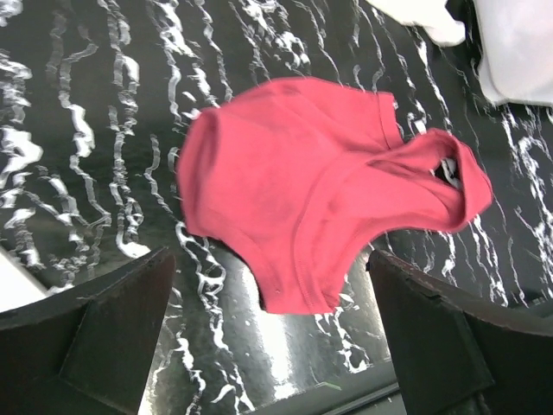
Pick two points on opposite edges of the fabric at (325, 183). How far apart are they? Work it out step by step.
Actual size ≈ 21.0 cm
Opposite edges: (262, 84), (364, 245)
Apparent size = √((364 − 262)² + (245 − 84)²) = 191 px
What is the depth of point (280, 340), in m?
0.341
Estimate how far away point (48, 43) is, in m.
0.328
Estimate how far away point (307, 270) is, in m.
0.343
